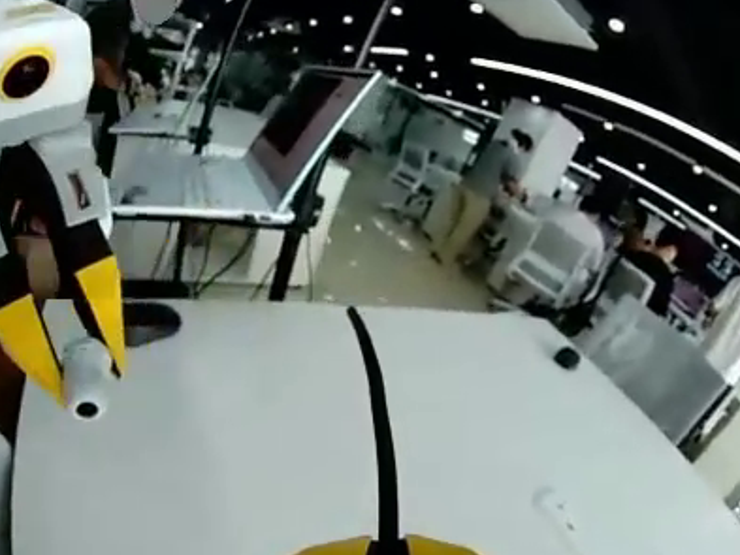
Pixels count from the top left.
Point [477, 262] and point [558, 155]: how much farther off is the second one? 1.503 m
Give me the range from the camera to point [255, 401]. 0.424 m
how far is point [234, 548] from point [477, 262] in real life 3.669 m
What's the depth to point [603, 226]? 2.752 m
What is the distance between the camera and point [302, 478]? 0.352 m
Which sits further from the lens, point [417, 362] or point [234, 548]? point [417, 362]
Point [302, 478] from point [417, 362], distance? 0.317 m
